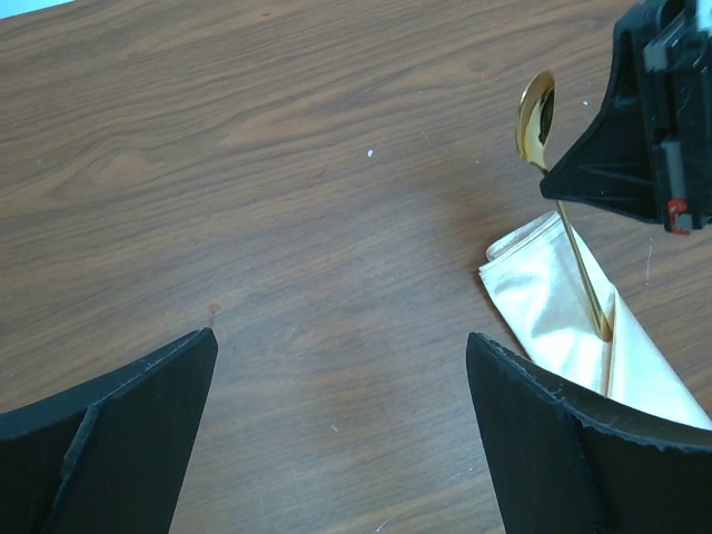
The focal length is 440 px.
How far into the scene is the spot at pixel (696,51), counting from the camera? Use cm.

15.3

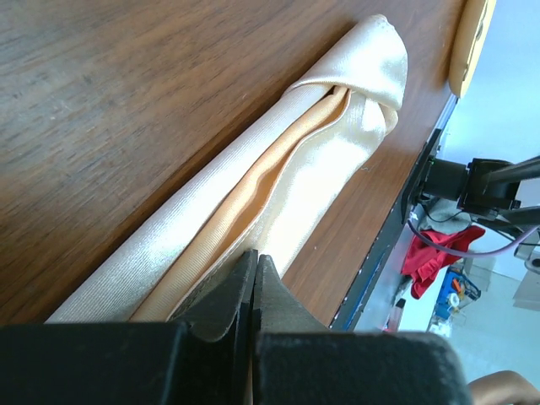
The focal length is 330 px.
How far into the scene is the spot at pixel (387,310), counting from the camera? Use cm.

83.0

